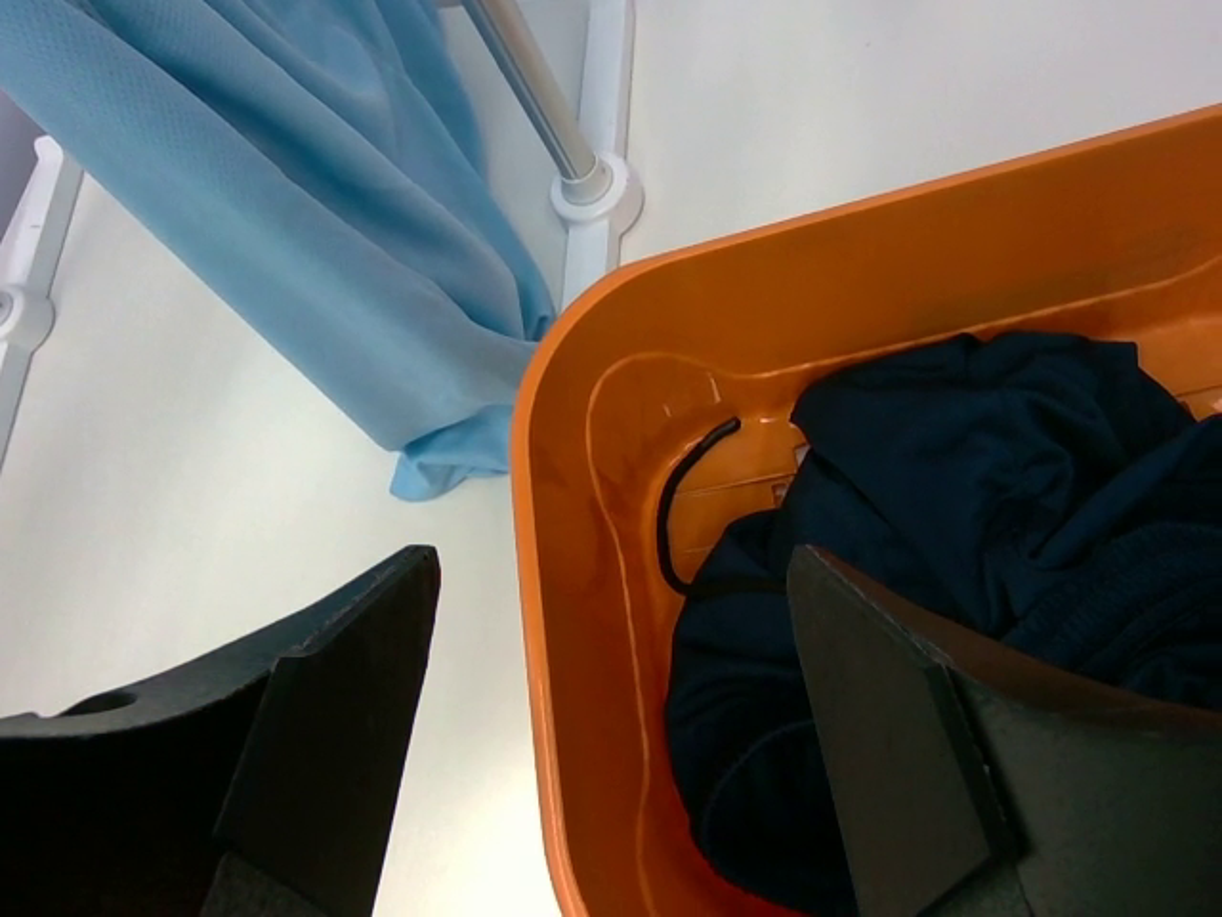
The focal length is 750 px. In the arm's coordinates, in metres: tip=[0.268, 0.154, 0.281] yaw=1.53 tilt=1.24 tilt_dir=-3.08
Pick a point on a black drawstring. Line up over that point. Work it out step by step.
Black drawstring: pixel (732, 583)
Going straight down, the gripper lands at: (746, 666)
Gap right in the picture ≈ -0.004 m
Gap up in the picture ≈ 0.038 m
Picture right, in the arm's axes = (cos(yaw), sin(yaw)) = (cos(1.53), sin(1.53)) = (0.041, 0.999)
Picture up, in the arm's axes = (-sin(yaw), cos(yaw)) = (-0.999, 0.041)
Move = gap right × picture right + gap up × picture up = -0.004 × (0.041, 0.999) + 0.038 × (-0.999, 0.041) = (-0.038, -0.002) m
Goal = tip + move = (0.268, 0.154) + (-0.038, -0.002) = (0.230, 0.152) m
Distance to move = √((-0.038)² + (-0.002)²) = 0.038 m
Lined up already (within 0.02 m)? 0.038 ≥ 0.02, so no
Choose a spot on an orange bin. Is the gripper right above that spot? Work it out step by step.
Orange bin: pixel (1093, 237)
Going straight down, the gripper lands at: (746, 666)
Gap right in the picture ≈ 0.160 m
Gap up in the picture ≈ 0.161 m
Picture right, in the arm's axes = (cos(yaw), sin(yaw)) = (cos(1.53), sin(1.53)) = (0.041, 0.999)
Picture up, in the arm's axes = (-sin(yaw), cos(yaw)) = (-0.999, 0.041)
Move = gap right × picture right + gap up × picture up = 0.160 × (0.041, 0.999) + 0.161 × (-0.999, 0.041) = (-0.154, 0.166) m
Goal = tip + move = (0.268, 0.154) + (-0.154, 0.166) = (0.114, 0.320) m
Distance to move = √((-0.154)² + 0.166²) = 0.226 m
Lined up (within 0.02 m)? 0.226 ≥ 0.02, so no
